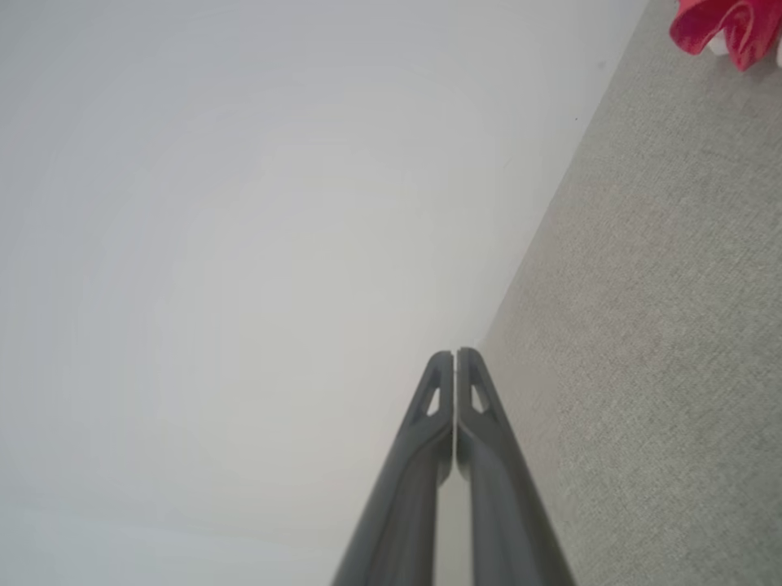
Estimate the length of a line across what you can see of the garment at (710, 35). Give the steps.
True size ≈ 4.2 cm
Endpoints: (670, 35), (775, 35)
Apparent size = 775 - 670 = 105 px
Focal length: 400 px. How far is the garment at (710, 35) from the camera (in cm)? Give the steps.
Distance = focal length × true size / apparent size = 400 × 4.2 / 105 = 16.0 cm
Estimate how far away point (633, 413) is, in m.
0.20
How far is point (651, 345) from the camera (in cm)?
19.7
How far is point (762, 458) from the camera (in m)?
0.14
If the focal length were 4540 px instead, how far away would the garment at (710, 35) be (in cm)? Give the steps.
Distance = focal length × true size / apparent size = 4540 × 4.2 / 105 = 181.6 cm
